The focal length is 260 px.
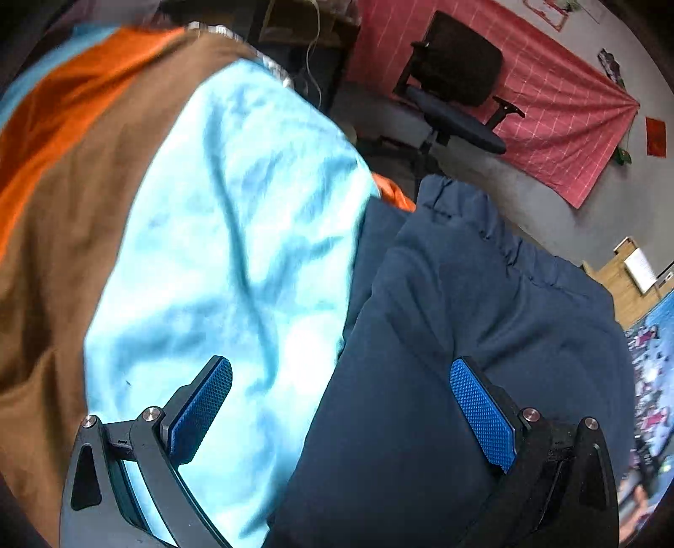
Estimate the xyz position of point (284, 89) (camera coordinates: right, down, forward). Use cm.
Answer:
(-6.2, -22.1, 22.9)

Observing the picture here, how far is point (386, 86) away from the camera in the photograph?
110.8 centimetres

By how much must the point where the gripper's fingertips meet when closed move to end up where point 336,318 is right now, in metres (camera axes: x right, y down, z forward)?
(-0.001, -0.011, 0.044)

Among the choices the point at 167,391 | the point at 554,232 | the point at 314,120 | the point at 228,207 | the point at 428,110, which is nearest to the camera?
the point at 167,391

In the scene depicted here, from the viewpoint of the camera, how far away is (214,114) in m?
0.172

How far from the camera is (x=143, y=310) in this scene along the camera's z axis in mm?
136

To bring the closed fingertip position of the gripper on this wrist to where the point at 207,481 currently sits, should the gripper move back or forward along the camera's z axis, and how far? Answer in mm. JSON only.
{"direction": "back", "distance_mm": 23}

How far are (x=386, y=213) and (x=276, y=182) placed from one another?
9.1cm

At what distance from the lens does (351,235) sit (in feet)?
0.658

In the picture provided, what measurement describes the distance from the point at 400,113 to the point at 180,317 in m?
1.613

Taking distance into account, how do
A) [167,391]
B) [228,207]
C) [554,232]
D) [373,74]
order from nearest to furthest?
[167,391] < [228,207] < [373,74] < [554,232]

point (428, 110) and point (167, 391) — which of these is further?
point (428, 110)

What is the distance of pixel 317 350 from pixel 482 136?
3.709 feet

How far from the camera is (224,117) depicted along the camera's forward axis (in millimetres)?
175

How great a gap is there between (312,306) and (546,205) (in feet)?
6.700

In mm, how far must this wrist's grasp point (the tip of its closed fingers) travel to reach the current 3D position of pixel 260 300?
63

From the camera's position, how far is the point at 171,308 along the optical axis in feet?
0.463

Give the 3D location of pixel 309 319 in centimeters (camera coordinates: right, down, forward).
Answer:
(-1.9, 2.4, 17.1)

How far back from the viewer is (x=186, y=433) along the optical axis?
0.205ft

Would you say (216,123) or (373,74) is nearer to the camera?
(216,123)

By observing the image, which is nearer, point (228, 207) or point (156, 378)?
point (156, 378)

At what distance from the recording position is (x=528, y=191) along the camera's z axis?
135.9 cm

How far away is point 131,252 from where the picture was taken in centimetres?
14.4

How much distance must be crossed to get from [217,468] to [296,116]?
0.974ft

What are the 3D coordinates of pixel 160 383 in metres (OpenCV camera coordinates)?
(-0.114, 0.064, 0.127)

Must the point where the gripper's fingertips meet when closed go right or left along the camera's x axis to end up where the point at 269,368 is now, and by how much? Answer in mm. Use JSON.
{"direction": "left", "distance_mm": 43}

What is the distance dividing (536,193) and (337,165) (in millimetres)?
1878
